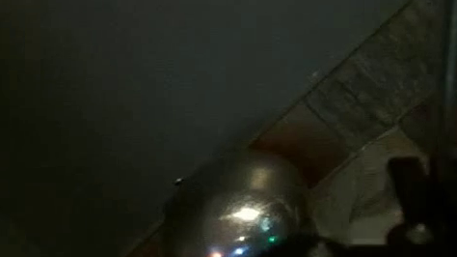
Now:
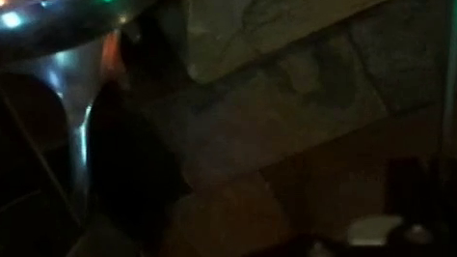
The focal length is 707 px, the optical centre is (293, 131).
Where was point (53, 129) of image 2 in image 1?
out of view
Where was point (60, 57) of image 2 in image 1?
out of view
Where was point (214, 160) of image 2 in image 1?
out of view
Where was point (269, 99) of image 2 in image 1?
out of view
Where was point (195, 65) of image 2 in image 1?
hidden
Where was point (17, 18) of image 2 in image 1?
out of view
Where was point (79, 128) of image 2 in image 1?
out of view
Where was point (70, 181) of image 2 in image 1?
out of view
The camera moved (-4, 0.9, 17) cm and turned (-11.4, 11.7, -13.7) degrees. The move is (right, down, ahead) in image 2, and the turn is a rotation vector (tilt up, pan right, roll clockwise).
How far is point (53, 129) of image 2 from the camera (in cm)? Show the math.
Same point in image 1: out of view, so can't triangulate
Depth by eye ≈ 29.6 cm
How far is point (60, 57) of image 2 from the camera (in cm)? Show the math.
Same point in image 1: out of view, so can't triangulate
Depth by eye ≈ 27.3 cm
